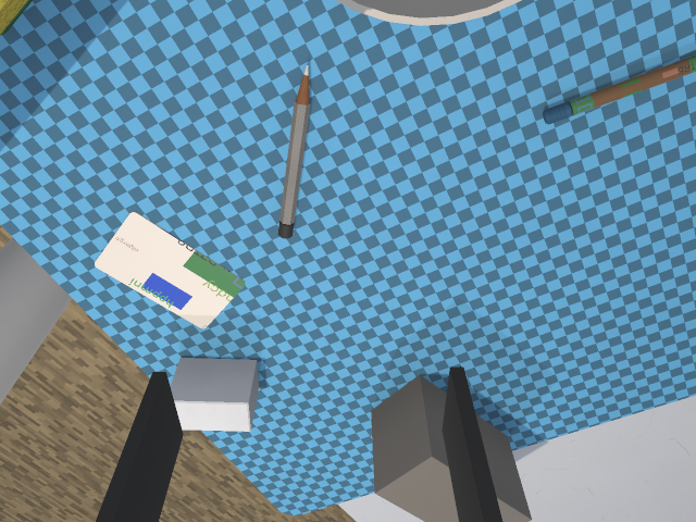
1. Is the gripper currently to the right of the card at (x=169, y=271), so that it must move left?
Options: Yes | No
Yes
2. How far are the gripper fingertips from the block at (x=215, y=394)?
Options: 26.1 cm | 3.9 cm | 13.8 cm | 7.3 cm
26.1 cm
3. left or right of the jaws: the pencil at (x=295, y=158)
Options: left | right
left
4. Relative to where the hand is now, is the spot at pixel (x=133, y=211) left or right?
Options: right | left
left
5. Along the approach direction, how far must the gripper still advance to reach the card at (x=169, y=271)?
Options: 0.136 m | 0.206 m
0.206 m
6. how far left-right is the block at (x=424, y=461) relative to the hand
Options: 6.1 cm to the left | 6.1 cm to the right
6.1 cm to the right
